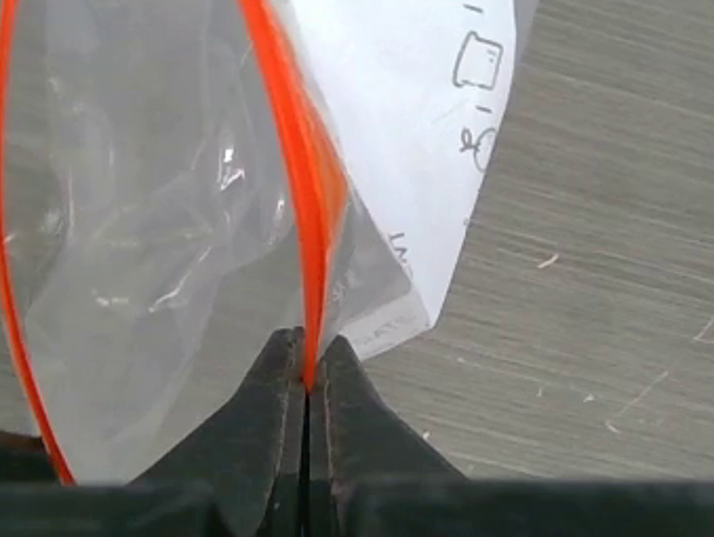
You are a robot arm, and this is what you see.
What's the z-distance of the spot at pixel x=253, y=510 from the camera? Tell me briefly.
It's 0.073 m away.
Which lies at a shorter distance from the camera: the spot at pixel x=285, y=508 or the spot at pixel x=710, y=407? Tell me briefly.
The spot at pixel x=285, y=508, I think.
So how far away from us is the spot at pixel x=544, y=55 in this picture? Tell me briefly.
The spot at pixel x=544, y=55 sits about 0.465 m away.
